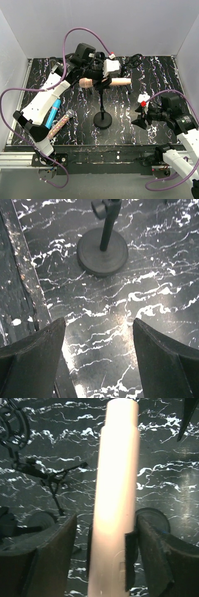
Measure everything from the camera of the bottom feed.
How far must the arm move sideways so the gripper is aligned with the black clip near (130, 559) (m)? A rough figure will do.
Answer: The arm's lateral step to align the jaws with the black clip near (130, 559) is 0.02 meters right.
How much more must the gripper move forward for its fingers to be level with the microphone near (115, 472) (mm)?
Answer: Measured along the approach axis, the fingertips are short of the microphone near (115, 472) by 7 millimeters.
